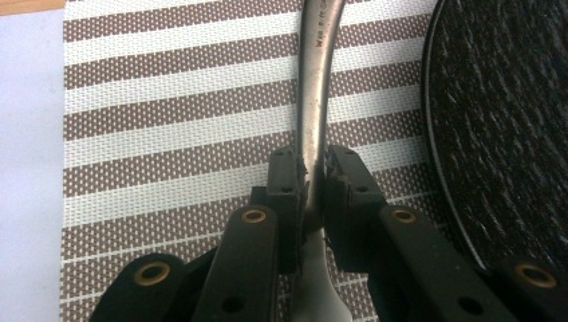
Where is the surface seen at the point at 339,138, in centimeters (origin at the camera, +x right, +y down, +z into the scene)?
(2.2, -0.9, 11.2)

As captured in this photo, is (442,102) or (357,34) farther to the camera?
(357,34)

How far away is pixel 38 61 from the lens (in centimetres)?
12.3

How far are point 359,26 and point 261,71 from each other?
0.163 feet

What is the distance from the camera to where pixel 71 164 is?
11.1 centimetres

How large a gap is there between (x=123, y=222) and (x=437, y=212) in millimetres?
117

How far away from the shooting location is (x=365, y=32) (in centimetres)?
13.0

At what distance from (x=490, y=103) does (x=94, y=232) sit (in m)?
0.152

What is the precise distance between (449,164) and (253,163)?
68 millimetres

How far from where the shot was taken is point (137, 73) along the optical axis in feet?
0.399

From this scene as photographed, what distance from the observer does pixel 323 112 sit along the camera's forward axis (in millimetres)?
108

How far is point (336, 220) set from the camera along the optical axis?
0.255 feet

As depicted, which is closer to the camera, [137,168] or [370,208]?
[370,208]

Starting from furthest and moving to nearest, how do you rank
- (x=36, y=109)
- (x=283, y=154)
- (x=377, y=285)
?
(x=36, y=109) → (x=283, y=154) → (x=377, y=285)

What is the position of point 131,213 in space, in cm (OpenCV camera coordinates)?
(-5.6, 2.0, 10.7)

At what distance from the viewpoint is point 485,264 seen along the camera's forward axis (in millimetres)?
82

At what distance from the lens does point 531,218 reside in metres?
0.096

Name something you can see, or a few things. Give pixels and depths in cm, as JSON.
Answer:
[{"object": "black plate", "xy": [509, 134], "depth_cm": 10.4}, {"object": "striped placemat", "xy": [166, 134], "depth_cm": 11.5}, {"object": "metal utensil", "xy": [315, 86], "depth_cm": 11.0}]
